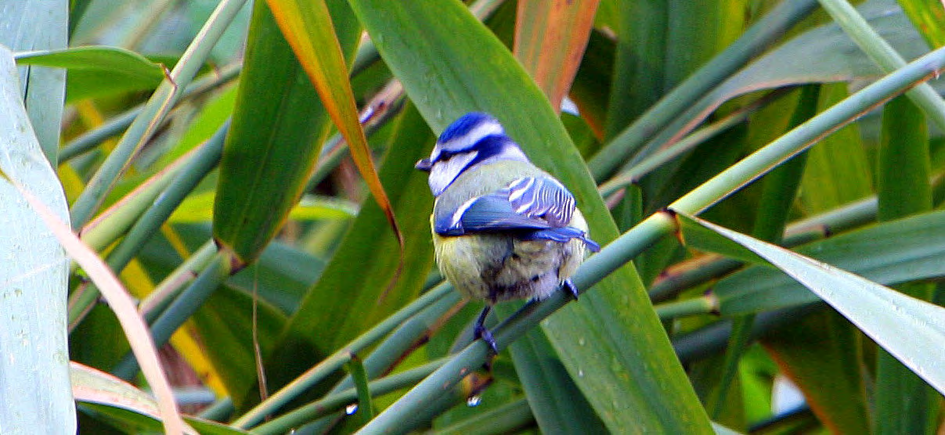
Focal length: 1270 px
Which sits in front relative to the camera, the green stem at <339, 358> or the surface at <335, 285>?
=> The green stem at <339, 358>.
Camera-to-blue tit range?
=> 43.1 cm.
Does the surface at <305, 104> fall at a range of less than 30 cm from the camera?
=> No.
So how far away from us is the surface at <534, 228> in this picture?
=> 42.5 cm.
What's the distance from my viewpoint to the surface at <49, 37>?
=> 45.6 cm.
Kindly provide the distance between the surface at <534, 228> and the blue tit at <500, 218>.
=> 1.3 cm.
